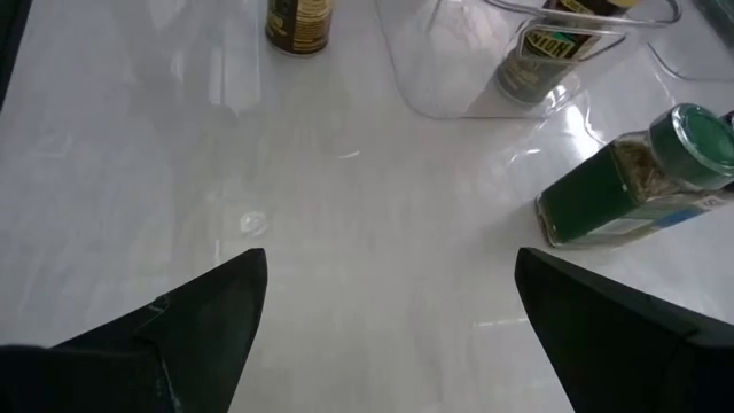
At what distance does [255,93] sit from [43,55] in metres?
0.133

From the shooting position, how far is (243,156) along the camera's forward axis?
24.0 cm

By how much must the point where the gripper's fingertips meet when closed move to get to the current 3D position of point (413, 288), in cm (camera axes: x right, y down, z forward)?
(2.0, 3.2, 11.9)

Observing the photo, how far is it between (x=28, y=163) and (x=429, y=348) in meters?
0.249

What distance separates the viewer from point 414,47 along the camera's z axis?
324mm

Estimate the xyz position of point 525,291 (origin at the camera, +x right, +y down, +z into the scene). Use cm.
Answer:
(4.5, 2.4, 10.3)

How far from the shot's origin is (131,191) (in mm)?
213

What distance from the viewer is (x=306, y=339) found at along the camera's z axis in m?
0.202

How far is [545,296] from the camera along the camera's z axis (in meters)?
0.093

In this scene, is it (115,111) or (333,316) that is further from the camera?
(115,111)

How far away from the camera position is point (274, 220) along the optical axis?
226 mm

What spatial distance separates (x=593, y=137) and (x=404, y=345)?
0.844 feet

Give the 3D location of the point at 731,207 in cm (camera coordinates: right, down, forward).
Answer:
(33.0, 0.1, 33.2)

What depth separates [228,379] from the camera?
0.274 ft

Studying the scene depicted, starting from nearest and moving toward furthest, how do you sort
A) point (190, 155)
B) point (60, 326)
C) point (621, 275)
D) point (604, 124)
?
1. point (60, 326)
2. point (190, 155)
3. point (621, 275)
4. point (604, 124)

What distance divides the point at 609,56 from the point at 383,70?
0.858ft

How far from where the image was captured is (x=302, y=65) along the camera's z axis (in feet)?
0.934

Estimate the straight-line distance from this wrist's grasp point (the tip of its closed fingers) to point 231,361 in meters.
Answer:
0.051

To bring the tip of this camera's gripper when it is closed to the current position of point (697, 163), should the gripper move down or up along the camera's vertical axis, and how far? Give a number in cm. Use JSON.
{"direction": "up", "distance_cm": 3.9}

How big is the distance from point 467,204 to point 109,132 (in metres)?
0.236

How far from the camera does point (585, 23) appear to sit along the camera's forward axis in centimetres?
22.7

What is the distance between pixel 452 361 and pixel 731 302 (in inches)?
9.50

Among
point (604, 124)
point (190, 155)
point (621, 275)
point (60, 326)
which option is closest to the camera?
point (60, 326)

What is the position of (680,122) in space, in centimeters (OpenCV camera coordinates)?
(15.7, -4.2, 18.3)

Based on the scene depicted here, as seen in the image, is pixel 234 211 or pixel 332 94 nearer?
pixel 234 211

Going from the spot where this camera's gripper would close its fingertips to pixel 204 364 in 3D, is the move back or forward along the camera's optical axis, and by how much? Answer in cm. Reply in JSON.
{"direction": "back", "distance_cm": 3.6}

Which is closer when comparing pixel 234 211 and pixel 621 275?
pixel 234 211
